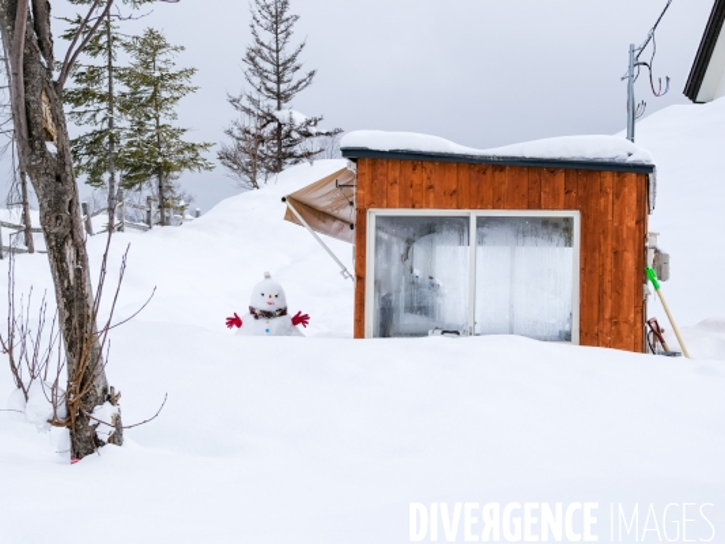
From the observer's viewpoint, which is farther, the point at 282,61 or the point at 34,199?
the point at 282,61

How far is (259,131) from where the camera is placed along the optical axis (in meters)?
30.3

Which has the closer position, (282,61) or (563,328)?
(563,328)

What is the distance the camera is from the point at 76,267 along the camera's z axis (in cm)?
350

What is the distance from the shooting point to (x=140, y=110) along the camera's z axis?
1982cm

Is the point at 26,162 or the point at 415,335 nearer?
the point at 26,162

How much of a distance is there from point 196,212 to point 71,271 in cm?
2736

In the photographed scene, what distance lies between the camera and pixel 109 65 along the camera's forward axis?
18969 mm

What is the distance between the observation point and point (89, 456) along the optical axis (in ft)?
11.5

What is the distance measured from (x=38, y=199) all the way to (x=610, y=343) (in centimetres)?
574

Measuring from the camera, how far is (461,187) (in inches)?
271

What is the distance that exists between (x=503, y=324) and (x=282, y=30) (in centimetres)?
2851

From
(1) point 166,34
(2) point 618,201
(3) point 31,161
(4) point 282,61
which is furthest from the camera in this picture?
(4) point 282,61

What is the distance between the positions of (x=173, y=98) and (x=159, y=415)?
18.7 m

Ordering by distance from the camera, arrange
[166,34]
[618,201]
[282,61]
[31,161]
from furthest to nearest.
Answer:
[282,61] → [166,34] → [618,201] → [31,161]

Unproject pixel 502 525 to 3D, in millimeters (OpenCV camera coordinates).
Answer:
(632, 1143, 2773)

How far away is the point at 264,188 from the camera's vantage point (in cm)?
2681

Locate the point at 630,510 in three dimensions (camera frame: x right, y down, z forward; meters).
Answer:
(1.25, 1.11, 2.88)

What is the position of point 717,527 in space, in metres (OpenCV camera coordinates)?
(1.58, 1.13, 2.75)

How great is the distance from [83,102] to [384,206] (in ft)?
51.0

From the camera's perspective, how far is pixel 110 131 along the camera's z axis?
18.9m

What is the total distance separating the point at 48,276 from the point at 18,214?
5.35 meters

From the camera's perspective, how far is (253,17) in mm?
31481
